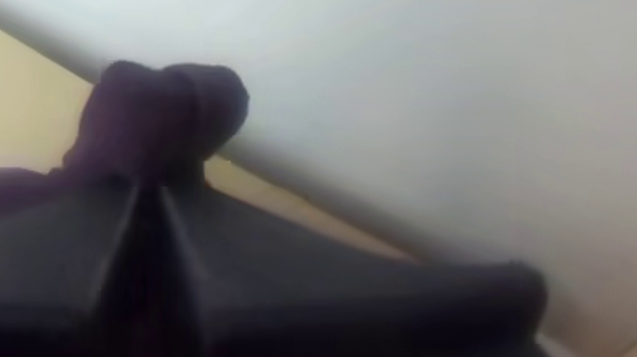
is point (593, 294) nearer to camera compared to point (51, 150) no
What's the depth of point (376, 119) in this frame, in millimetres? Tell me briefly. Point (376, 119) is at a depth of 719 mm.
Estimate the distance from the camera to point (267, 130). In millimetres, please. Tell me briefly. The distance from the camera to point (267, 130) is 793 mm.
Of the two, point (316, 57) and point (278, 146), which is closest to the camera? Answer in a sentence. Between point (316, 57) and point (278, 146), the lens is nearest to point (316, 57).
What distance separates point (288, 132) from the camera, in millimetres? Tell me briefly. Point (288, 132) has a depth from the camera of 780 mm.
Distance, point (51, 150) to point (278, 146), in millimetres? Answer in a sentence. The real-world distance between point (51, 150) and point (278, 146) is approximately 322 mm.
